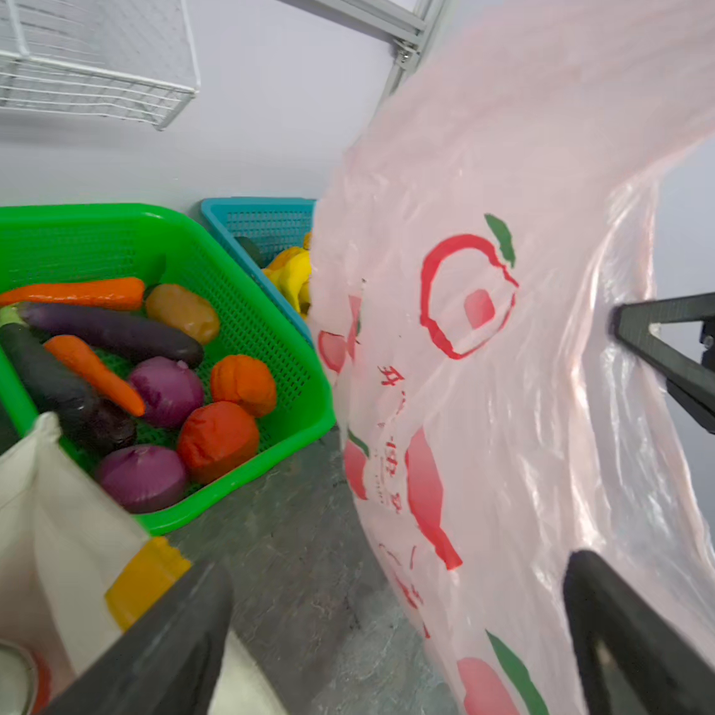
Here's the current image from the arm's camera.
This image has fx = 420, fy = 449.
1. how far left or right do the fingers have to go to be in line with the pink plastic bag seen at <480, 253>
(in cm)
4.1 cm right
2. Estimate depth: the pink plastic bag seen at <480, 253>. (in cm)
17.7 cm
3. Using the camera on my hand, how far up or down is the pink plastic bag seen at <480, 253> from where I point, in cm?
3.8 cm up
